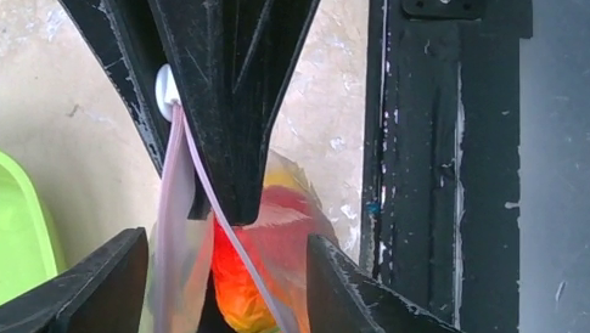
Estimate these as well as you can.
1. The point at <482, 4> to the point at <427, 97>, how far, in inches? Roughly is fine. Tell me briefly.
That's roughly 4 inches.
2. Report the depth value at the point at <158, 153>. [inches] Roughly is fine. Tell me briefly.
I'd estimate 5 inches.
3. Give the depth of the point at <404, 72> relative to the camera. [inches] Roughly is fine. Tell me briefly.
It's 18 inches away.
4. Please tell me whether the point at <391, 213> or the point at <365, 292> is farther from the camera. Tell me briefly.
Probably the point at <391, 213>.
5. Report the depth value at the point at <427, 97>. [inches] Roughly is fine. Tell me briefly.
It's 18 inches away.
6. Can you tell how far the point at <6, 286> is from the camera, in inches? Roughly is fine. Tell me briefly.
It's 17 inches away.
